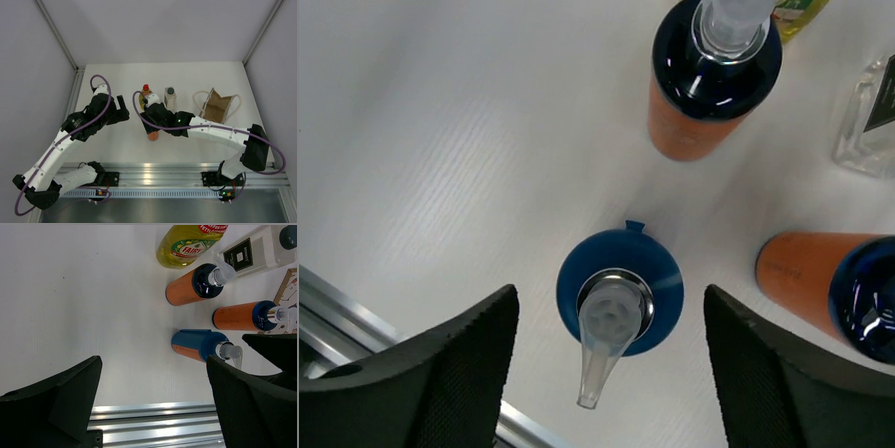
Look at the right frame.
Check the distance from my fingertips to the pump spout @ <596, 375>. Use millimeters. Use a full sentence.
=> The pump spout @ <596, 375> sits 30 mm from the gripper's fingertips.
